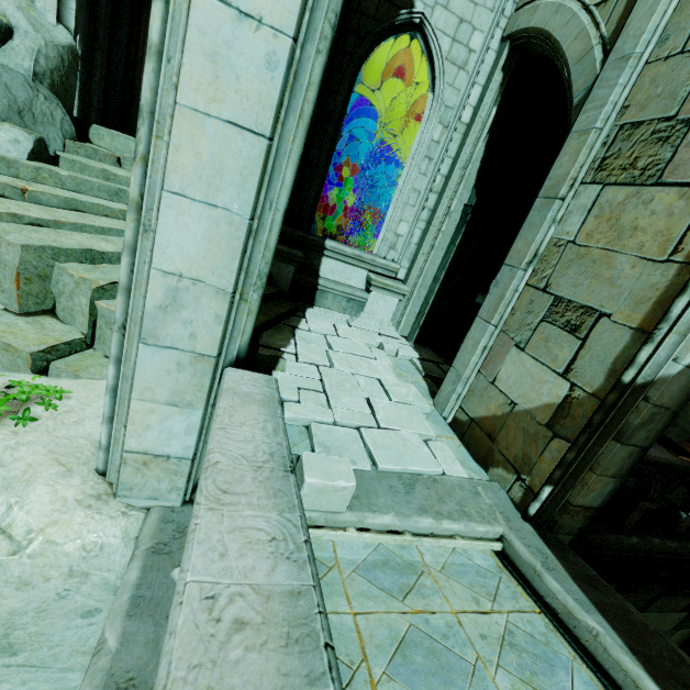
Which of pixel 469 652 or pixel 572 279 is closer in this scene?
pixel 469 652

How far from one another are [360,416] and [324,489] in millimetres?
1715

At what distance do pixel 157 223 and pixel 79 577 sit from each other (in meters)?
2.26

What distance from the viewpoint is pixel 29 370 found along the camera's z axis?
3815 millimetres

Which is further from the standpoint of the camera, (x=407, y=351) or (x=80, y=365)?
(x=407, y=351)

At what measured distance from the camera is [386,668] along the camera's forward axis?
2.30 meters

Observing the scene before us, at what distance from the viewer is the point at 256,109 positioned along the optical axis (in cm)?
173

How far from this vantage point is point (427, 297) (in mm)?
8368

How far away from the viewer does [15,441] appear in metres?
2.61

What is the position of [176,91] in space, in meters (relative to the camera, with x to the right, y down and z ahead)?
(-0.82, -1.23, 1.70)

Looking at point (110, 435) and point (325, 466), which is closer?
point (110, 435)

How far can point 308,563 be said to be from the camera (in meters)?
1.03

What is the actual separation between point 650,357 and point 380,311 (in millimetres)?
5613

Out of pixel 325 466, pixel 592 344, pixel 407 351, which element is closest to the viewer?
pixel 325 466

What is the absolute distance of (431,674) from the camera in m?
2.35

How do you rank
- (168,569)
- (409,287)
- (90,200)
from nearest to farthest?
(168,569) → (90,200) → (409,287)

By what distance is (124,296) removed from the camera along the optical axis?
84.2 inches

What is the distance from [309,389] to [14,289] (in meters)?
3.61

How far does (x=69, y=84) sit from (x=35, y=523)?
23.6ft

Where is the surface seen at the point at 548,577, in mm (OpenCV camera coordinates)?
(1861, 2123, 3207)

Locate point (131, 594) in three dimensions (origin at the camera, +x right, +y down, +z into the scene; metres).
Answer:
(-1.19, 1.40, 1.96)

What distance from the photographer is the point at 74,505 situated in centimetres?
234

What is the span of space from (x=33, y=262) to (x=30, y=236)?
35cm
